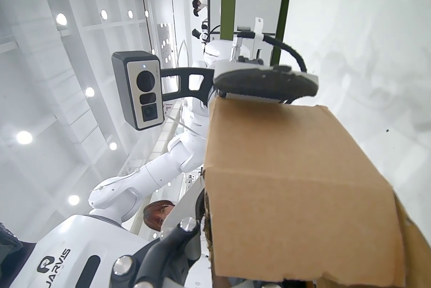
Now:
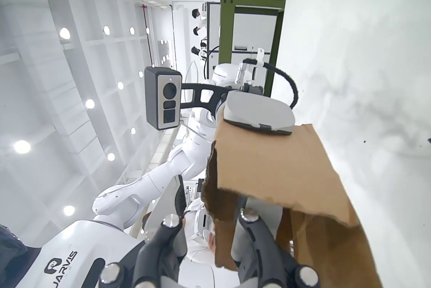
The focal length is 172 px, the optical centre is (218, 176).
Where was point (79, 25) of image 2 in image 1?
[75, 10]
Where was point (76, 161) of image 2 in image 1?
[78, 151]
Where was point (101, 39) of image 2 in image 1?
[99, 24]
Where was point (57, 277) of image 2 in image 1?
[50, 276]
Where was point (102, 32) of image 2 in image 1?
[99, 17]
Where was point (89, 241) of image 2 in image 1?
[83, 237]
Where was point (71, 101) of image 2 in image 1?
[70, 90]
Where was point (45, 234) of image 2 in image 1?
[51, 224]
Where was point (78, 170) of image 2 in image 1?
[81, 160]
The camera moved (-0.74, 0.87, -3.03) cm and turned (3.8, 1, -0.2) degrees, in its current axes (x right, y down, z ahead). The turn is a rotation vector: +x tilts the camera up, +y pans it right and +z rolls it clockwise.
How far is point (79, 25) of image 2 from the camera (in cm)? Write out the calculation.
In image 1: (75, 10)
Lens distortion: too large to triangulate
Estimated depth ≈ 328.0 cm
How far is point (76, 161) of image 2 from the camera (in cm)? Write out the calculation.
In image 1: (78, 151)
Lens distortion: too large to triangulate
Estimated depth ≈ 373.4 cm
